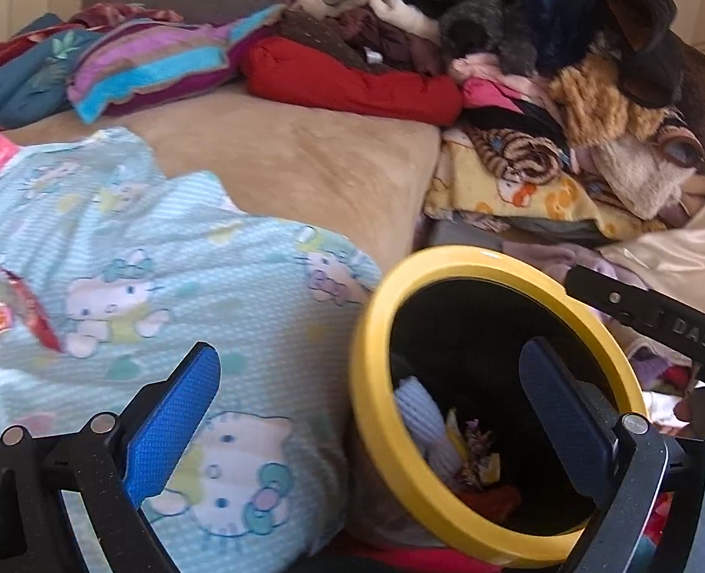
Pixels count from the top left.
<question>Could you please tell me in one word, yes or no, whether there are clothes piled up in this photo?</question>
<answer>Yes</answer>
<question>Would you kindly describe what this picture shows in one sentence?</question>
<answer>A black gripper with blue pads is held over a cluttered room, with a yellow-rimmed bin, a light blue cartoon-print fabric, and a beige bed-like surface surrounded by piles of clothes and cushions.</answer>
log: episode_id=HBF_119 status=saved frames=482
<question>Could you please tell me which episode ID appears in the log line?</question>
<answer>The episode ID is HBF_119.</answer>
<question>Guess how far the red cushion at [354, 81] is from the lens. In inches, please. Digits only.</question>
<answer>28</answer>
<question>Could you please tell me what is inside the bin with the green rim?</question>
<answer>The bin's rim is actually yellow, and inside it are a light blue item and some small colourful scraps.</answer>
